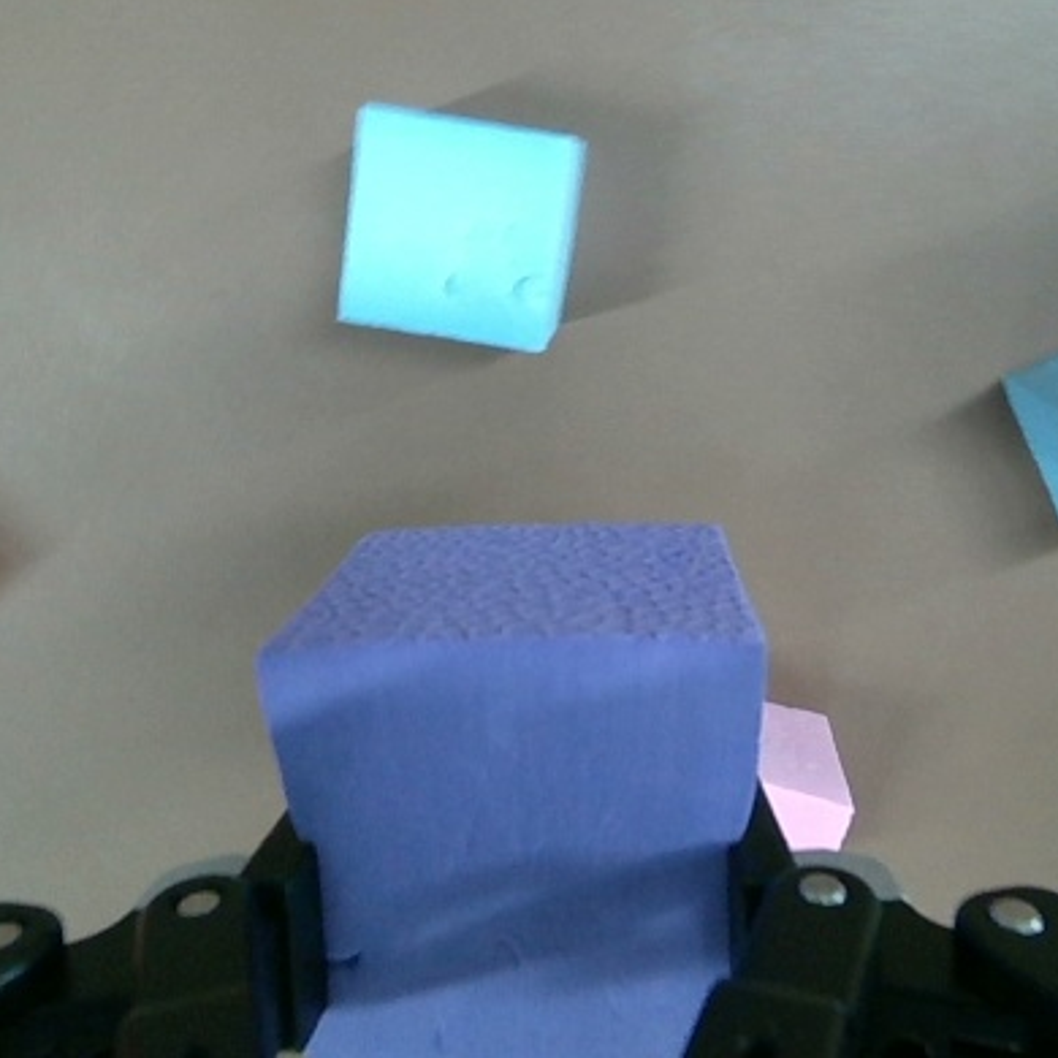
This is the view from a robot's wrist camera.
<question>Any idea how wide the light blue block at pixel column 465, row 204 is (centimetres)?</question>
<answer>6.2 centimetres</answer>
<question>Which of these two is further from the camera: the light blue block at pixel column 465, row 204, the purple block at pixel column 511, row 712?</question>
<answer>the light blue block</answer>
